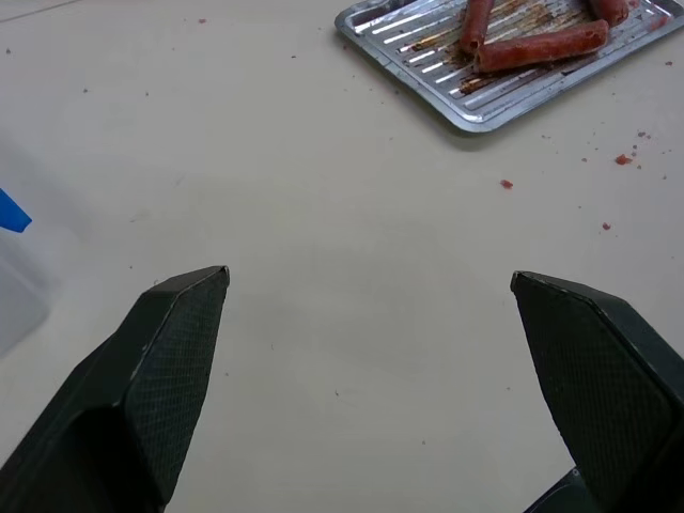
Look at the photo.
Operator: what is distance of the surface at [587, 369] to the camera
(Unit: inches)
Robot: Roughly 2.8 in.
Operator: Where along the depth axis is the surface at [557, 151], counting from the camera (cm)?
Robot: Estimated at 21.5 cm.
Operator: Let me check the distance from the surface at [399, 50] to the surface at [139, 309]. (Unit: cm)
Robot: Somewhere around 25.0 cm.
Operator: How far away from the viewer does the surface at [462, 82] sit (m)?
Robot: The camera is 0.246 m from the surface at [462, 82].
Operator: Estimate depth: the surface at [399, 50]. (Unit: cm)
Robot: Somewhere near 26.4 cm.
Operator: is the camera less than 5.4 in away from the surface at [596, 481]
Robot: yep
